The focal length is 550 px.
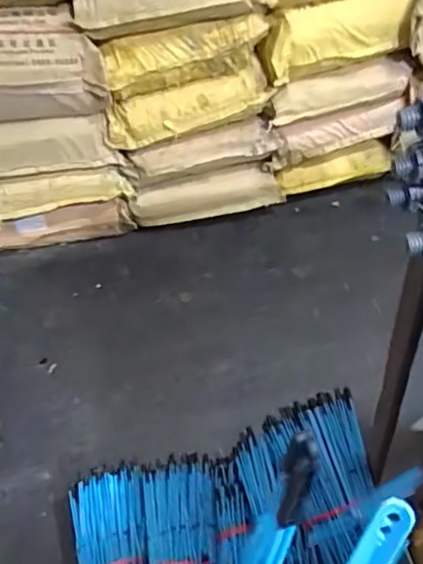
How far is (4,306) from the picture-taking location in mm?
1414

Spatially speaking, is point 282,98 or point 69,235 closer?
point 282,98

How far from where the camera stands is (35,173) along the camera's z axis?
4.477 feet

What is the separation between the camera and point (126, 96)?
4.346 feet

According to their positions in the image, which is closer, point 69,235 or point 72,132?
point 72,132

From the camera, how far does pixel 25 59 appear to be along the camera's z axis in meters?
1.224

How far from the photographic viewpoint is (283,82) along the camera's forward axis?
4.324 ft

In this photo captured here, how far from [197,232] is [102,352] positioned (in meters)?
0.432

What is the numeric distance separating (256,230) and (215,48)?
0.478 metres

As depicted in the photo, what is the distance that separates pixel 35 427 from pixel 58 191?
588 millimetres

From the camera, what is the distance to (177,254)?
1463 mm

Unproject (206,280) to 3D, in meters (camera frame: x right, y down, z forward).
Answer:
(-0.012, -0.004, 1.414)

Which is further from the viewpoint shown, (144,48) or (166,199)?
(166,199)

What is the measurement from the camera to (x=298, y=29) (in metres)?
1.278

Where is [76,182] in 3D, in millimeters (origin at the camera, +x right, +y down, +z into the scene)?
(-340, -253, 1421)

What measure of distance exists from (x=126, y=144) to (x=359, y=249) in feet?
2.128

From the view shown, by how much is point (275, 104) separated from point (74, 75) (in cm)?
47.8

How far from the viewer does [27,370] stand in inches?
49.07

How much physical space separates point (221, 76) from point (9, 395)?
886 millimetres

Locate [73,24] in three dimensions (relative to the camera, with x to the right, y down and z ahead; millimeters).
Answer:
(-294, -553, 1204)

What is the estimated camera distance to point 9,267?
1.519 meters
